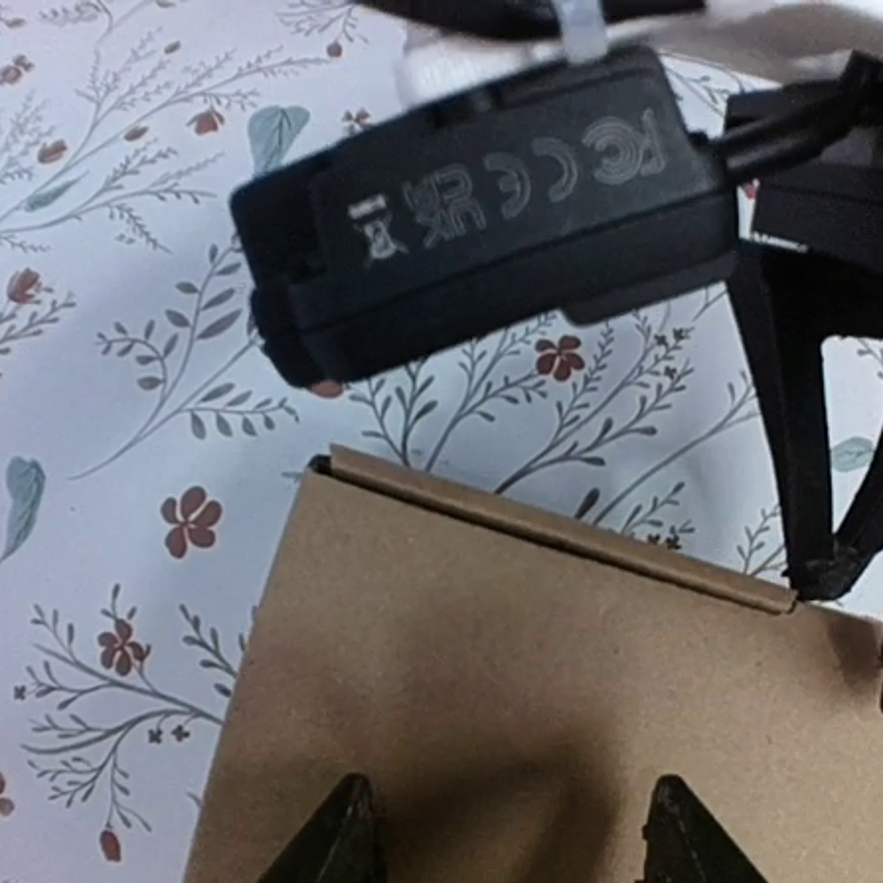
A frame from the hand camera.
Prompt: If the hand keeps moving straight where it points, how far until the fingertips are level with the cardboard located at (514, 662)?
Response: Approx. 0.020 m.

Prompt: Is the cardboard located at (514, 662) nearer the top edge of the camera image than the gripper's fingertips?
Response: Yes.

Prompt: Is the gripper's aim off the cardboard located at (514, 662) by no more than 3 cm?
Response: yes

